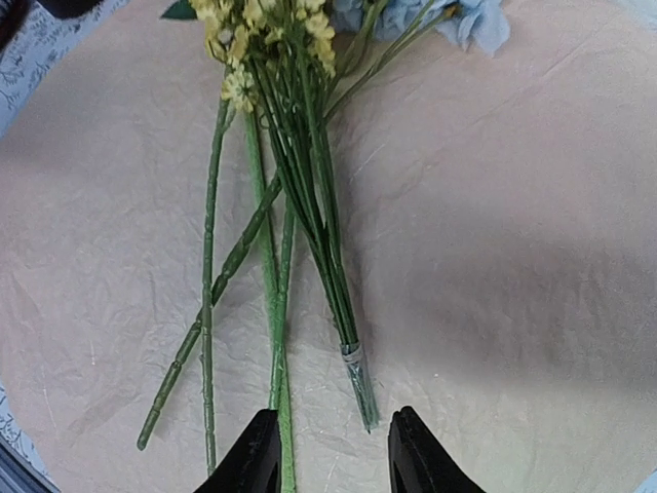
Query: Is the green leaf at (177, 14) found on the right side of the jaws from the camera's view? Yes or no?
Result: No.
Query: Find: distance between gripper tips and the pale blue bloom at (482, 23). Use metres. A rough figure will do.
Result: 0.21 metres in a straight line.
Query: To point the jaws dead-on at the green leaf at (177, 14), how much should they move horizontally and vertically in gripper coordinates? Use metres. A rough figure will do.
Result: Move 0.09 metres left and 0.14 metres up.
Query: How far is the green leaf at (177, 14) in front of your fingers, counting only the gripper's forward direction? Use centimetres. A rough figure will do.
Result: 15 centimetres along the approach axis.
